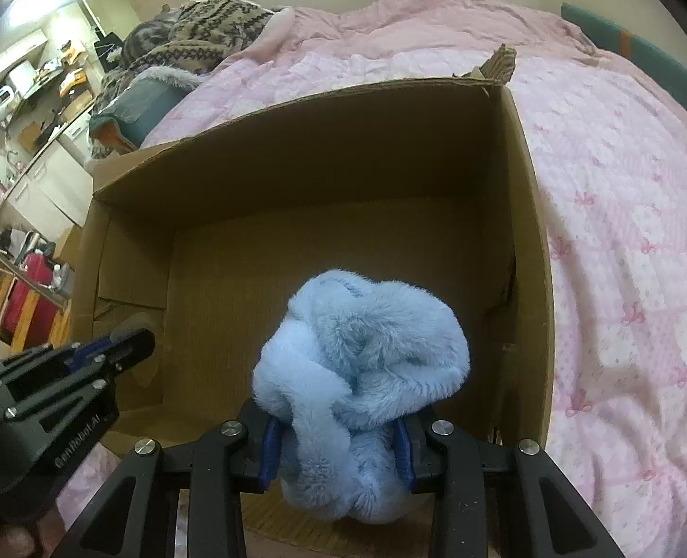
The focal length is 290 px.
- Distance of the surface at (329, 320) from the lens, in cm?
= 9.2
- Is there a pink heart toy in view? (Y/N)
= N
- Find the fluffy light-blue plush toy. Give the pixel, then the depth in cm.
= (359, 365), 8.6 centimetres
